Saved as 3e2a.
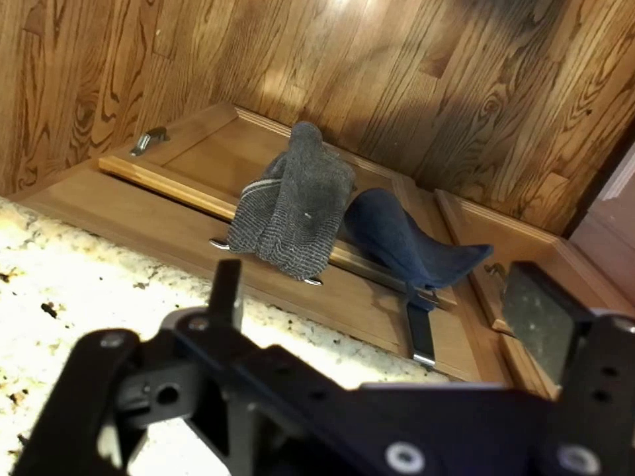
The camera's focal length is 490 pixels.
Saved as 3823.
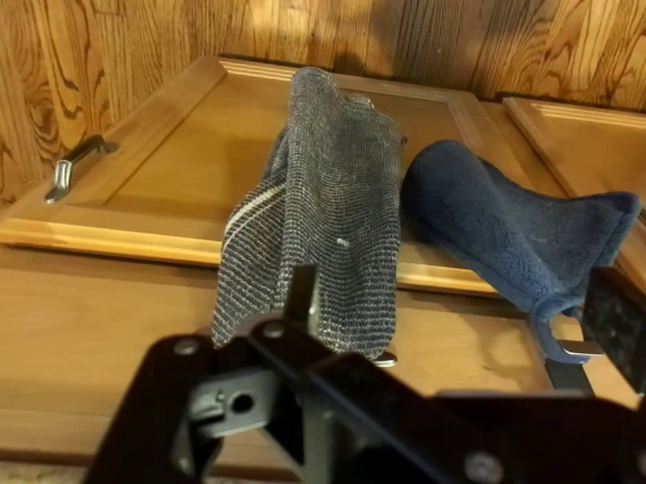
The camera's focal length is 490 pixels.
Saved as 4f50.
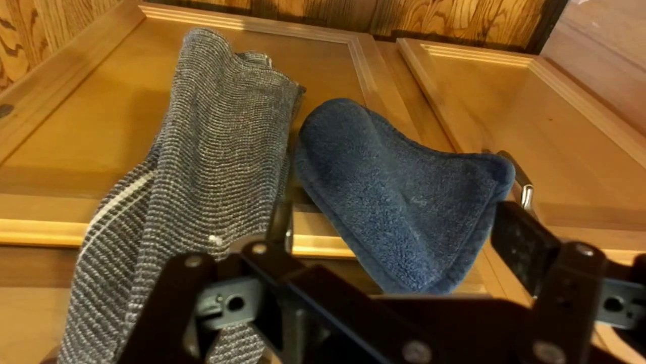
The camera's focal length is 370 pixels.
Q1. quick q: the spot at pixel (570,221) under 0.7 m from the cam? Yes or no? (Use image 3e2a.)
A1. No

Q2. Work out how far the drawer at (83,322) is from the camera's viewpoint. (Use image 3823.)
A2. 0.316 m

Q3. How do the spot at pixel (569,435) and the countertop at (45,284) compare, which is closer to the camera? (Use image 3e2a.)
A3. The spot at pixel (569,435)

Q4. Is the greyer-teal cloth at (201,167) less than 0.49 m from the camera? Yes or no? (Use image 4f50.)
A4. Yes

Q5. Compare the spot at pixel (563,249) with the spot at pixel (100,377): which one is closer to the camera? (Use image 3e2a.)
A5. The spot at pixel (100,377)

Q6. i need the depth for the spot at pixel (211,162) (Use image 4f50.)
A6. 0.283 m

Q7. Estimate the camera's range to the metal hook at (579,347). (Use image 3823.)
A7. 0.279 m

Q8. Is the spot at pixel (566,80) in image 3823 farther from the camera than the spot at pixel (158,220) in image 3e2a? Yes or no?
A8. Yes

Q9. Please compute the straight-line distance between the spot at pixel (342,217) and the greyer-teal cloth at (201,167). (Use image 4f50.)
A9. 0.114 m

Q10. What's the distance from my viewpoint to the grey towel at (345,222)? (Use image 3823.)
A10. 0.346 m

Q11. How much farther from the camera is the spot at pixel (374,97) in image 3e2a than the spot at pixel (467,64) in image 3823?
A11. 0.242 m

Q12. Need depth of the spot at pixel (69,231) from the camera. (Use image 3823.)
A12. 0.397 m

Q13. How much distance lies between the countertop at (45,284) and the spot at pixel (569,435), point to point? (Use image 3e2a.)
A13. 0.418 m

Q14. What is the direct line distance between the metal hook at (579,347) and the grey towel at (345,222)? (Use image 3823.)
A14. 0.168 m

